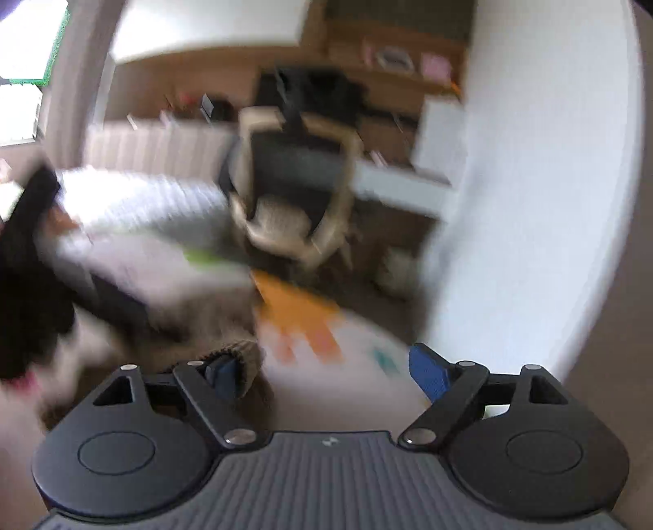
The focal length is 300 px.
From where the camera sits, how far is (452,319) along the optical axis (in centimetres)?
105.3

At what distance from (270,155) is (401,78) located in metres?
1.053

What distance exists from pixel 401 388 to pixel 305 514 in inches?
14.11

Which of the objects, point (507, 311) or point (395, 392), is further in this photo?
point (507, 311)

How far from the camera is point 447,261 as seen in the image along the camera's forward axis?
123.3 centimetres

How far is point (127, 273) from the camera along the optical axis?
17.32 inches

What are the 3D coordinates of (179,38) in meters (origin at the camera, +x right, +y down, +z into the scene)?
(-0.928, -1.473, 1.302)

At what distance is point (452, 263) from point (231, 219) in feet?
3.000

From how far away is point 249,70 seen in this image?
1.676m

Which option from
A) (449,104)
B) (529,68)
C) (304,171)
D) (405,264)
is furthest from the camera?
(405,264)

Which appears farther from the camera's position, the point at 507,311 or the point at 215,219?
the point at 215,219

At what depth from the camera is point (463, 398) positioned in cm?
6.9

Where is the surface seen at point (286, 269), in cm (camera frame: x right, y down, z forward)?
(-16.6, -2.3, 119.0)

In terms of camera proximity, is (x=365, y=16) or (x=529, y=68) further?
(x=365, y=16)

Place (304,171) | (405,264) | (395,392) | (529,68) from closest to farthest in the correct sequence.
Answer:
(395,392)
(529,68)
(304,171)
(405,264)

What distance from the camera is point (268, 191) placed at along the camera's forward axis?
45.40 inches

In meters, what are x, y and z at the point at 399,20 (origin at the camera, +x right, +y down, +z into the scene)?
(0.434, -1.578, 1.360)

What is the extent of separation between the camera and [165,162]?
4.891 ft

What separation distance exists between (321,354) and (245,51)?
1832 millimetres

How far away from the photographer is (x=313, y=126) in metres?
0.929

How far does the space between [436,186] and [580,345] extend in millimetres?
1107

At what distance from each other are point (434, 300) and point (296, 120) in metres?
0.931

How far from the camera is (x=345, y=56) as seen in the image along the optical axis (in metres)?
1.603
